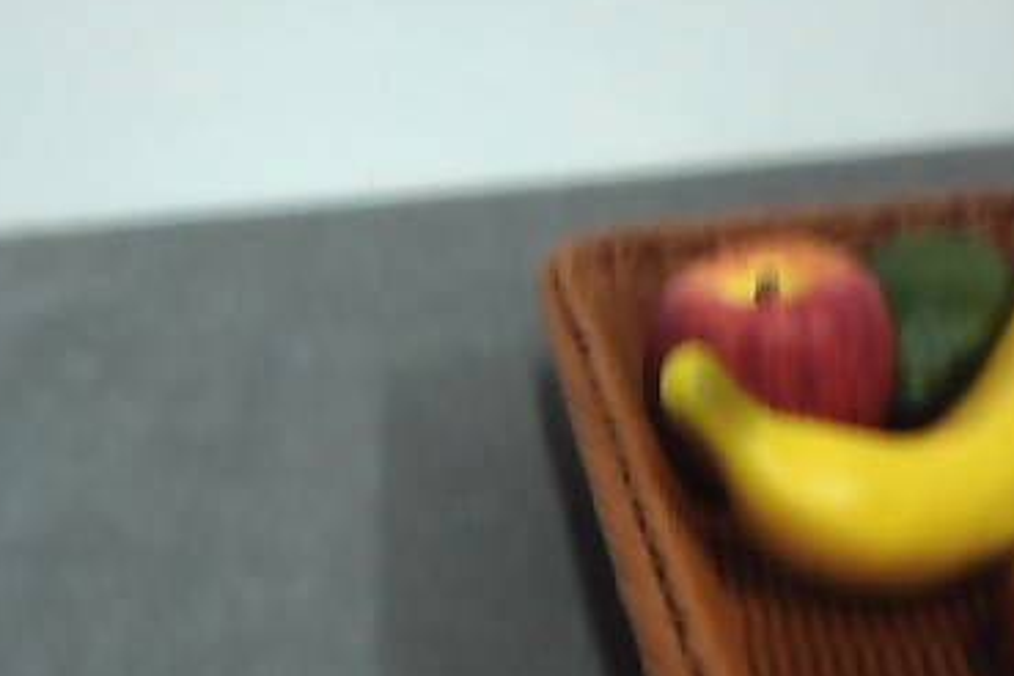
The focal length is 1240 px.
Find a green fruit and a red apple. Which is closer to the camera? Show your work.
Green fruit: at (946, 278), depth: about 37.1 cm
Red apple: at (795, 317), depth: about 33.1 cm
Compare the depths: 33.1 < 37.1
Closer: red apple
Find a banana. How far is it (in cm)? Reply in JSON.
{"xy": [866, 509], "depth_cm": 29.7}
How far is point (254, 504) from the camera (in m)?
0.419
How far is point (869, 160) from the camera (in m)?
0.679
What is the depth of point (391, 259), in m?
0.625
